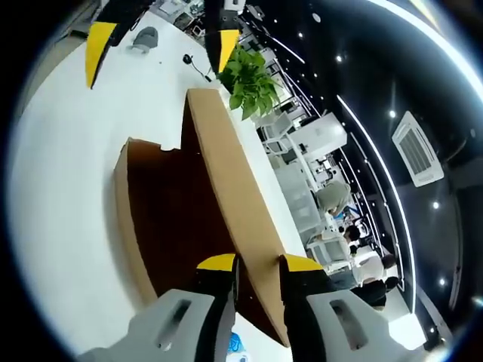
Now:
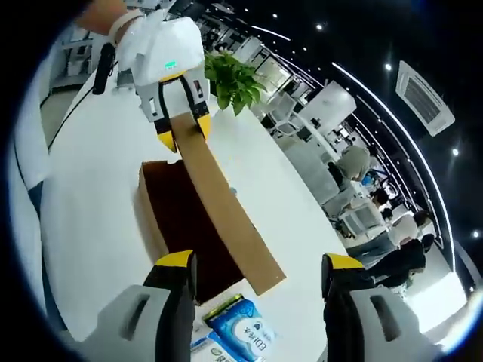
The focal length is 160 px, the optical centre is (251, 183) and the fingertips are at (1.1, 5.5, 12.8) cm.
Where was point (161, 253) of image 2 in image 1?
[127, 254]
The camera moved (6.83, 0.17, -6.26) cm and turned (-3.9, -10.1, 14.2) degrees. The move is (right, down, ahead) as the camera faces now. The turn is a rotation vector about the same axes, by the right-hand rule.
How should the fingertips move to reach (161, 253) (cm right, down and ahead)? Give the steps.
Same point in image 1: (127, 254)
Lens distortion: too large to triangulate
Depth by eye ≈ 26.0 cm
Right of the camera ≈ -18.1 cm
Down from the camera ≈ 13.9 cm
Offset = (right, down, depth) - fingertips = (-18.1, 13.9, 26.0) - (1.1, 5.5, 12.8) = (-19.2, 8.4, 13.2) cm
Between the fingers? no
